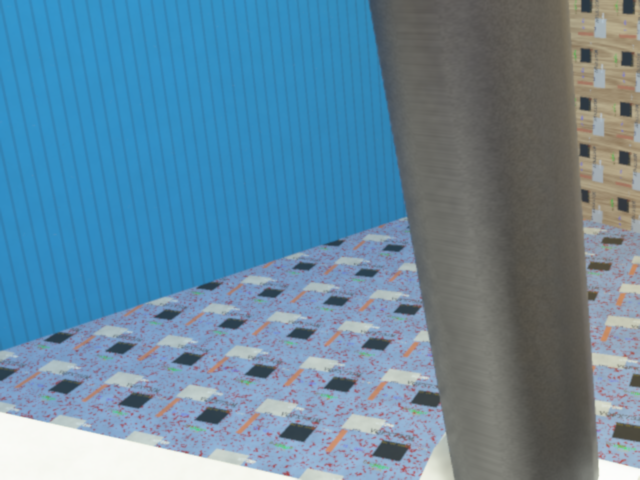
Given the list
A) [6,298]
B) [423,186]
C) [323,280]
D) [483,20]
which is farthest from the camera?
[323,280]

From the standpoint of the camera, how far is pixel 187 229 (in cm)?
329.3

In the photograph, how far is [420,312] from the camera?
2983 millimetres

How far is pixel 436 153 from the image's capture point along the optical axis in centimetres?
29.2

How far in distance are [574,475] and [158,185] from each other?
9.562 ft

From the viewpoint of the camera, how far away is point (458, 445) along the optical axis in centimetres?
37.0

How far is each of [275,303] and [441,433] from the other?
1021 mm

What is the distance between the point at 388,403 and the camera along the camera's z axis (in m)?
2.452

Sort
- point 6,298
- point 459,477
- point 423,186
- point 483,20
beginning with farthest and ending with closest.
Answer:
point 6,298 > point 459,477 > point 423,186 > point 483,20

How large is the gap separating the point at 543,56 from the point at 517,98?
15 millimetres

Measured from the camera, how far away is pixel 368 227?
380.1 centimetres

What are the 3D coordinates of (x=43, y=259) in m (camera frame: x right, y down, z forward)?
(-0.923, 0.065, 2.999)

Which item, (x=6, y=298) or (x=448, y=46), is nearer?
(x=448, y=46)

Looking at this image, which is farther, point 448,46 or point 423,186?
point 423,186

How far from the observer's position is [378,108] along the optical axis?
12.090 feet

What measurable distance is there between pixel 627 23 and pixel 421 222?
3254 mm

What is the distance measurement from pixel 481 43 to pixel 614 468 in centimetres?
22.2

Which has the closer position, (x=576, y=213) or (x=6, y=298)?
(x=576, y=213)

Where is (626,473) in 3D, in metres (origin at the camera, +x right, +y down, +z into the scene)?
(0.133, 0.102, 0.391)

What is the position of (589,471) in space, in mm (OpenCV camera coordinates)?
(111, 96, 371)

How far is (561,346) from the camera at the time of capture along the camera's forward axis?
0.329 metres

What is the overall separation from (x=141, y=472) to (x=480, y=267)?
425 millimetres

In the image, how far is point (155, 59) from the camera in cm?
306.8
